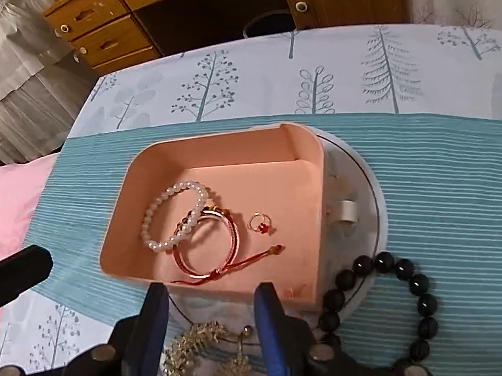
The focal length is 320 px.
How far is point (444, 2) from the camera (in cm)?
36.8
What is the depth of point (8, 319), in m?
0.351
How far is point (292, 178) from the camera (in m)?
0.266
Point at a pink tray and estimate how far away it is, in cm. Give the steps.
Pixel: (263, 169)
Endpoints: (207, 292), (229, 132)
Size in pixels = √((229 - 207)² + (292 - 132)²) = 162 px
Actual size ≈ 13.2 cm
Depth = focal length × actual size / size in pixels = 320 × 13.2 / 162 = 26.1 cm
